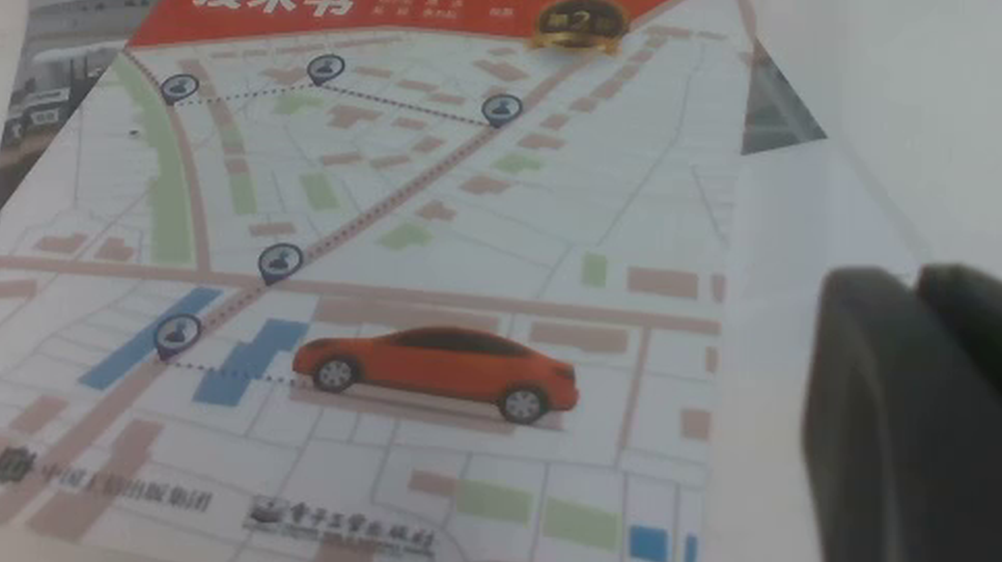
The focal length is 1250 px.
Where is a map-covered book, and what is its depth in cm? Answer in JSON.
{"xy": [337, 320], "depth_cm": 28.1}
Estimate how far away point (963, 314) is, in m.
0.102
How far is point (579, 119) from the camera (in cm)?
32.9
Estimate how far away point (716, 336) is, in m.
0.275
